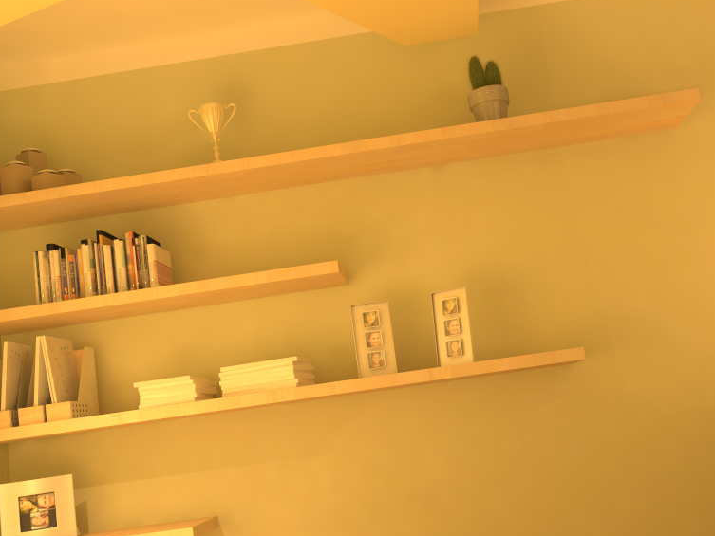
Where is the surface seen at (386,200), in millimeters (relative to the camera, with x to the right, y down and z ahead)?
(110, -251, 3144)

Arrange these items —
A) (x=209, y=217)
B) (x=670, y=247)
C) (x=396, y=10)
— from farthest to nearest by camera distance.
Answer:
(x=209, y=217) > (x=670, y=247) > (x=396, y=10)

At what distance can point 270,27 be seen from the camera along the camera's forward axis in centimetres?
331

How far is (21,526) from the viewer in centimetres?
285

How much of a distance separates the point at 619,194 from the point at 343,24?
1.23 m

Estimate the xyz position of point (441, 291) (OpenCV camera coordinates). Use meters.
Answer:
(0.29, 0.08, 2.90)

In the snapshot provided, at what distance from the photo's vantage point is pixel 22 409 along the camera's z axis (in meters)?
2.87

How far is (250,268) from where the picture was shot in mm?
3155

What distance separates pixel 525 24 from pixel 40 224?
199 cm

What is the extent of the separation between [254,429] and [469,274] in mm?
962

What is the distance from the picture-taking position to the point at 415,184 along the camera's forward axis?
3.14 m

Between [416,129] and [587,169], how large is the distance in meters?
0.65

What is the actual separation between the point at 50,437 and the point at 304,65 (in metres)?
1.69

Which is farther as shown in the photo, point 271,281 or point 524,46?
point 524,46

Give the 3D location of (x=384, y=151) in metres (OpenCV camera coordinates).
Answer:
(0.09, -0.40, 2.90)

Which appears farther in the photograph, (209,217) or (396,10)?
(209,217)

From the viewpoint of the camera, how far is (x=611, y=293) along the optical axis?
9.85 feet

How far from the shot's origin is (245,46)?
130 inches

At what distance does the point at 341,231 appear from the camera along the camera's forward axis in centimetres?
314

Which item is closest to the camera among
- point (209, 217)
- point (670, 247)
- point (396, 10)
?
point (396, 10)

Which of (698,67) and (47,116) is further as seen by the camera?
(47,116)

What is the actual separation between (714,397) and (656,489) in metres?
0.38

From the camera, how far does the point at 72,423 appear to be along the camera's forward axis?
282cm
